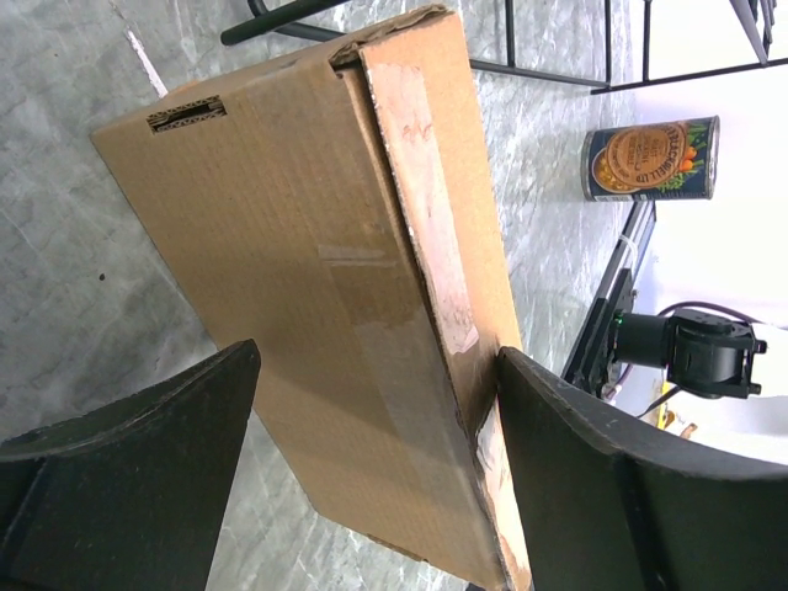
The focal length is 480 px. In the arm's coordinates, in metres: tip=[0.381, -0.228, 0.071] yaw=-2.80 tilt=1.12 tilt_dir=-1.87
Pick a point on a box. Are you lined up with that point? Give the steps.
Box: pixel (308, 187)
Spot straight below the gripper: (373, 355)
Gap right in the image ≈ -0.039 m
Gap up in the image ≈ 0.045 m
Image right, in the arm's axes = (cos(yaw), sin(yaw)) = (cos(-2.80), sin(-2.80)) = (-0.942, -0.335)
Image up, in the arm's axes = (-sin(yaw), cos(yaw)) = (0.335, -0.942)
Move = gap right × image right + gap up × image up = -0.039 × (-0.942, -0.335) + 0.045 × (0.335, -0.942) = (0.052, -0.029) m
Goal = tip + move = (0.381, -0.228) + (0.052, -0.029) = (0.433, -0.257) m
Distance to move = √(0.052² + (-0.029)²) = 0.060 m
Lined up (within 0.02 m)? 0.060 ≥ 0.02, so no
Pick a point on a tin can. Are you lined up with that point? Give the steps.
Tin can: pixel (663, 160)
Spot straight below the gripper: (373, 355)
Gap right in the image ≈ 0.383 m
Gap up in the image ≈ 0.124 m
Image right, in the arm's axes = (cos(yaw), sin(yaw)) = (cos(-2.80), sin(-2.80)) = (-0.942, -0.335)
Image up, in the arm's axes = (-sin(yaw), cos(yaw)) = (0.335, -0.942)
Move = gap right × image right + gap up × image up = 0.383 × (-0.942, -0.335) + 0.124 × (0.335, -0.942) = (-0.319, -0.245) m
Goal = tip + move = (0.381, -0.228) + (-0.319, -0.245) = (0.062, -0.473) m
Distance to move = √((-0.319)² + (-0.245)²) = 0.402 m
Lined up (within 0.02 m)? 0.402 ≥ 0.02, so no
